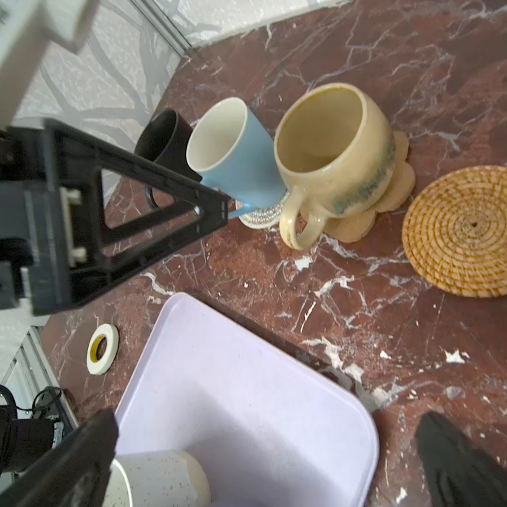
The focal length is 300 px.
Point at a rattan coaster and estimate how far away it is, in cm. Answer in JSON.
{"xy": [484, 227], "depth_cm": 24.0}
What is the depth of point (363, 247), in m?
0.298
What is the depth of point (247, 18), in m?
0.616
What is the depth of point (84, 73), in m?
0.659
